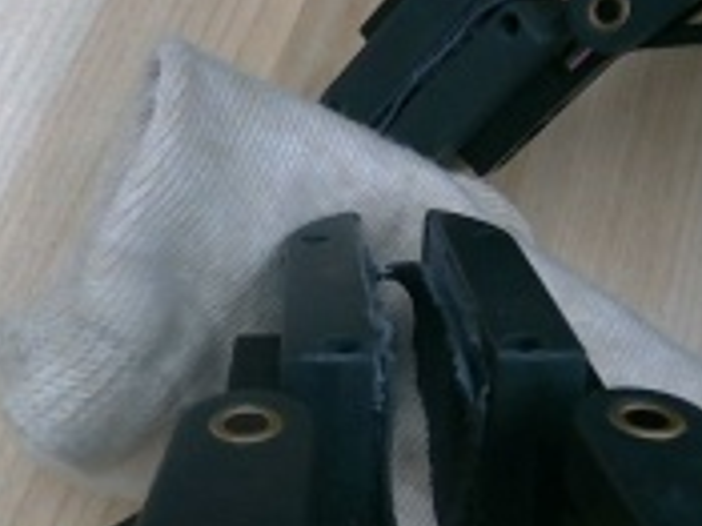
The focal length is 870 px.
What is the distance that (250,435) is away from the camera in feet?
0.22

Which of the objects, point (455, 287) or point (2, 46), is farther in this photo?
point (2, 46)

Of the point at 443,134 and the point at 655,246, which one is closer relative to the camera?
the point at 443,134

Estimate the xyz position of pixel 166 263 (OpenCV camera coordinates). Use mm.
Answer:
(-18, 0, 85)

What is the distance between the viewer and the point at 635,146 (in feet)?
0.53

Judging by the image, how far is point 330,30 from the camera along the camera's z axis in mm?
152

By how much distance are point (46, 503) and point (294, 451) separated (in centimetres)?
7.2

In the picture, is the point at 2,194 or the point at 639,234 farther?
the point at 639,234

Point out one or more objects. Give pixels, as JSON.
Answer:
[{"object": "cloth", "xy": [182, 198]}]

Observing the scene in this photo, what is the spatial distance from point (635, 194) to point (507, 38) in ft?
0.20

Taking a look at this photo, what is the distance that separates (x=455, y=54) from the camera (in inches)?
4.51

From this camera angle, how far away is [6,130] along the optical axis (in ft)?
0.44

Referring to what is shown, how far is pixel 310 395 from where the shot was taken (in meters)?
0.07

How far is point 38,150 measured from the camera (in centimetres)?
13.4

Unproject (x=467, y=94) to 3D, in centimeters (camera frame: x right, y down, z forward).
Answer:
(1.5, -2.2, 11.5)

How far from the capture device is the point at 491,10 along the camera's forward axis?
0.11 metres
